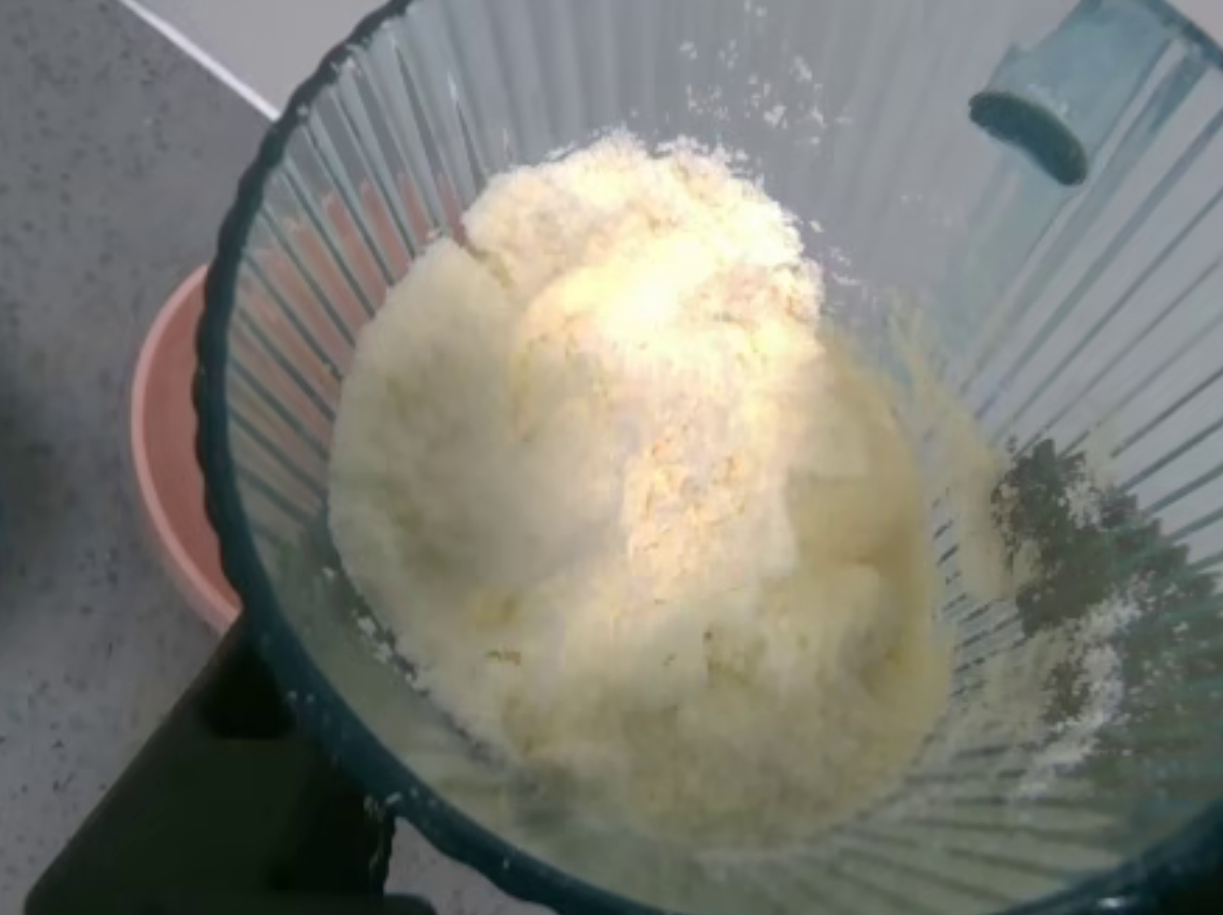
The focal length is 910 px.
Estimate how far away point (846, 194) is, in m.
0.114
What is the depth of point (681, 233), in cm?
11.4
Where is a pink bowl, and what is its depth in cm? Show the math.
Position in the image: (172, 493)
Edges: (163, 307), (193, 608)
Span in pixels = √((193 - 163)² + (608 - 307)²) = 302 px
Actual span ≈ 8.1 cm
Depth = focal length × actual span / span in pixels = 910 × 8.1 / 302 = 24.4 cm
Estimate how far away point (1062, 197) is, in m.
0.103
